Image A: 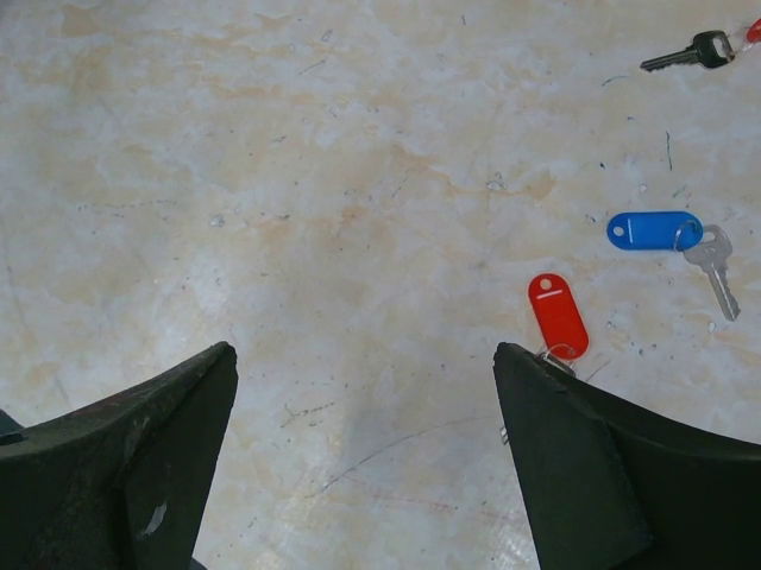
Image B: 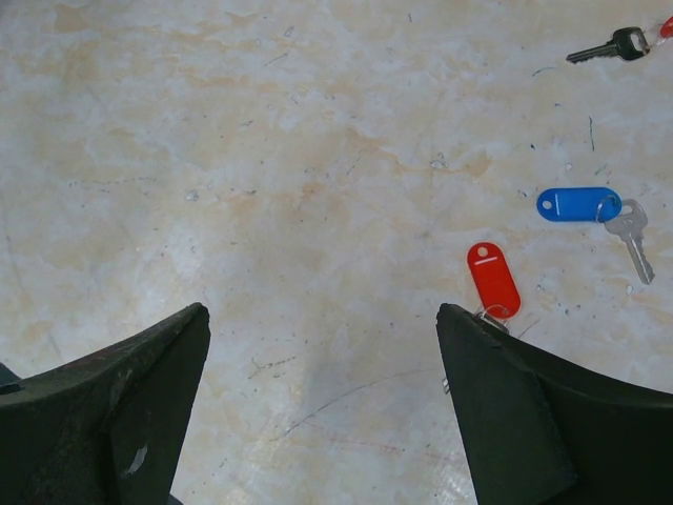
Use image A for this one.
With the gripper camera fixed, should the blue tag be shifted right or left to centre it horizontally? left
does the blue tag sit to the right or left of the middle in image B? right
